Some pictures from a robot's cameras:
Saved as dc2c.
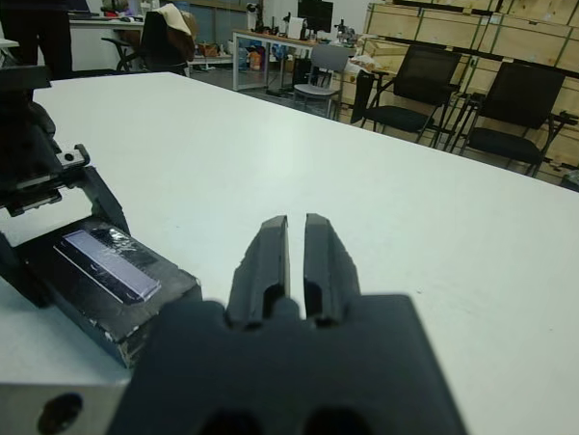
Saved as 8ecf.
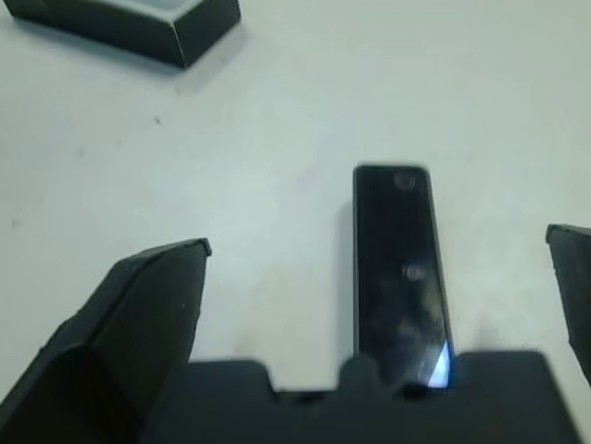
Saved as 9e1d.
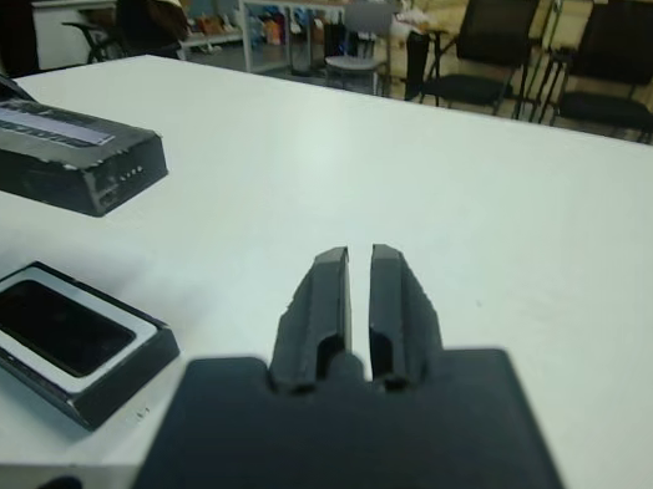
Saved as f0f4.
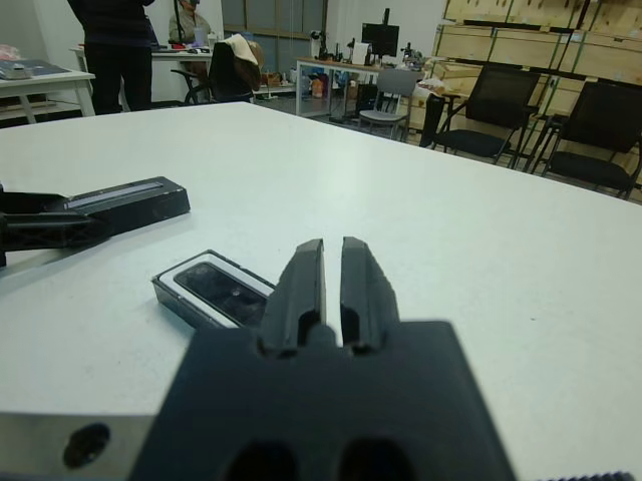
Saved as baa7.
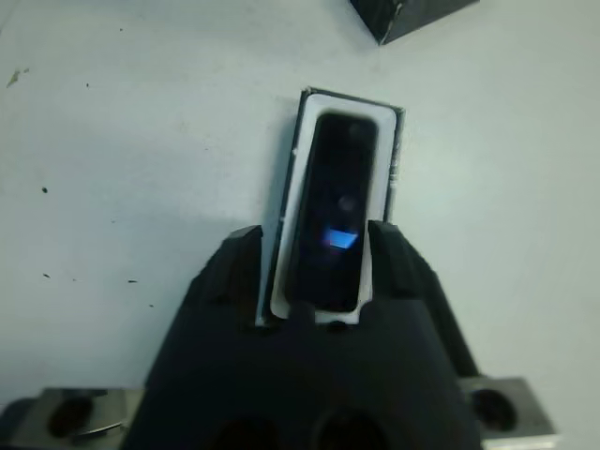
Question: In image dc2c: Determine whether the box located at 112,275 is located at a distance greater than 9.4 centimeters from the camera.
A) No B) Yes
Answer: B

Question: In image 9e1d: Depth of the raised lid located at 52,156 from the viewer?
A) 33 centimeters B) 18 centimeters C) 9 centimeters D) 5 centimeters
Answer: B

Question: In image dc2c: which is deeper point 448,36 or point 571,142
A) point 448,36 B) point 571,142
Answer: A

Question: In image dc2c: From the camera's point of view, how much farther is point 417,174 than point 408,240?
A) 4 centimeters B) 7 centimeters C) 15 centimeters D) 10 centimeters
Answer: C

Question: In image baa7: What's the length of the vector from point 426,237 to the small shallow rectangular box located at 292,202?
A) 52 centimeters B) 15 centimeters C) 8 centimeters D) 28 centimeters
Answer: C

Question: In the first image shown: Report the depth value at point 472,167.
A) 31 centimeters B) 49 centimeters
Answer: B

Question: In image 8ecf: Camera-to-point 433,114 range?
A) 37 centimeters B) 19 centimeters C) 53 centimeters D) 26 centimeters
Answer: B

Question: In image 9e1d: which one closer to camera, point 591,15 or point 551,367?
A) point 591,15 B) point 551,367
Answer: B

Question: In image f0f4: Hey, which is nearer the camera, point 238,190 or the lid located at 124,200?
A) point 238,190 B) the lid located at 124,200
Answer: B

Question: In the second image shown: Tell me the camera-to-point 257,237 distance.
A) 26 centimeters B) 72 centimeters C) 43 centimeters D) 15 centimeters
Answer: D

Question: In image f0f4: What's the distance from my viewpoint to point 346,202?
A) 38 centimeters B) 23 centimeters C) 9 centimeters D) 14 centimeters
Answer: A

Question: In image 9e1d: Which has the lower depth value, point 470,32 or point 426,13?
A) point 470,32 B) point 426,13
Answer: A

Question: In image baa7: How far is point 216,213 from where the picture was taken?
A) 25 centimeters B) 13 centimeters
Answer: B

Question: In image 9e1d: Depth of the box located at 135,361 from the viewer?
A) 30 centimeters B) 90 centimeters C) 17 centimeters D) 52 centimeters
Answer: C

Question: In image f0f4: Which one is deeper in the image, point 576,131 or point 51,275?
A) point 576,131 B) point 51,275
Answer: A

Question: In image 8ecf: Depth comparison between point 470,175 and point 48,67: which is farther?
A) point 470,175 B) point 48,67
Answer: B

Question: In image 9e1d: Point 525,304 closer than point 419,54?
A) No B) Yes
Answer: B

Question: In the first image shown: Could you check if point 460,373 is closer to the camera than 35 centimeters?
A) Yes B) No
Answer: A

